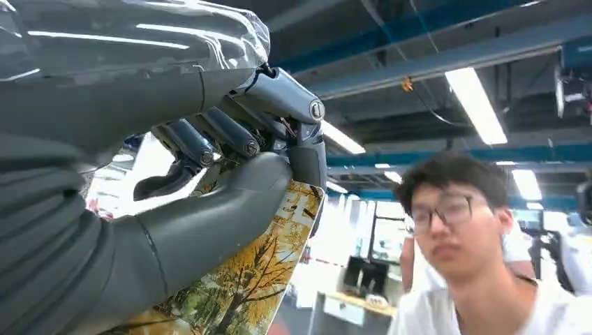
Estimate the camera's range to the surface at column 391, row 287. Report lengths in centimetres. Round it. ~247cm
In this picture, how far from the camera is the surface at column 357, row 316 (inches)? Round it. ~91in
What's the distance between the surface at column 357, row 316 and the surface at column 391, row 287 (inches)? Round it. ~15in
